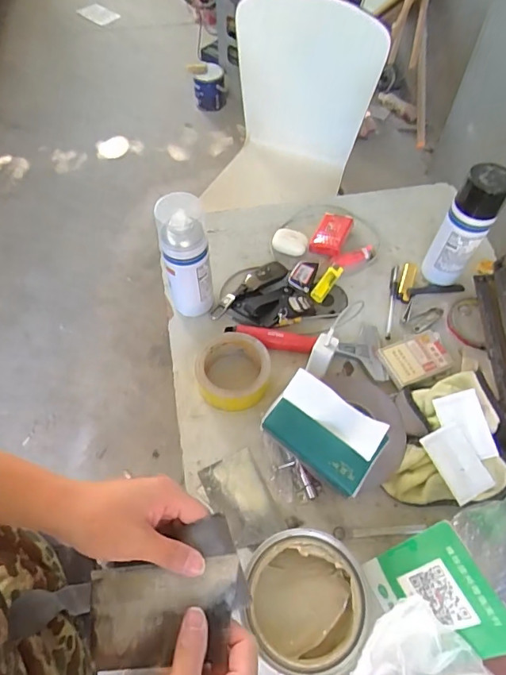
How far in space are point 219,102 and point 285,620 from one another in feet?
6.879

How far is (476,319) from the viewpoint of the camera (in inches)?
29.15

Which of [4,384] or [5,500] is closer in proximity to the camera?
[5,500]

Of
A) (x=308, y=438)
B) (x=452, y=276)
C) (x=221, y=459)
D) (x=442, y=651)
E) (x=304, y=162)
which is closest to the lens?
(x=442, y=651)

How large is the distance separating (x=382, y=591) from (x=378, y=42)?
3.977ft

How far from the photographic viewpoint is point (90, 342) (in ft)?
4.967

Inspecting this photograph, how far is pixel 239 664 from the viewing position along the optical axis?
1.132ft

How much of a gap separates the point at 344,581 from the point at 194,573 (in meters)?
0.201

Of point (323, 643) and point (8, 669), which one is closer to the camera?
point (8, 669)

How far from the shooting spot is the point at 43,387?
144.8 cm

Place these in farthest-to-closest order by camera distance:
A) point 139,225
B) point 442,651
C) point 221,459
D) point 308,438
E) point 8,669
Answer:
point 139,225 > point 221,459 > point 308,438 > point 442,651 > point 8,669

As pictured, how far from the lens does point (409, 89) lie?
225.4cm

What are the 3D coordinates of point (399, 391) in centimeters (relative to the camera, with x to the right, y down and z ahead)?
(20.5, 7.6, 64.2)

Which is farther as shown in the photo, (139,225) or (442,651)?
(139,225)

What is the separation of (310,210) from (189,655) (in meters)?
0.710

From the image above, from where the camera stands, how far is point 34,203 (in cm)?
174.8

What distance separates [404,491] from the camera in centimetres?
58.1

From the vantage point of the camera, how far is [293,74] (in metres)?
1.298

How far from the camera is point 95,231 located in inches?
68.37

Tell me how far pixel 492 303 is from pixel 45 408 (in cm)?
124.4

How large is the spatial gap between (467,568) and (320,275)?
0.469 meters

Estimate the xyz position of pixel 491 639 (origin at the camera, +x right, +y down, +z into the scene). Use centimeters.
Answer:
(21.6, 27.4, 41.6)

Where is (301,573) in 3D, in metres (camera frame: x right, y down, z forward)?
(0.054, 0.260, 0.505)
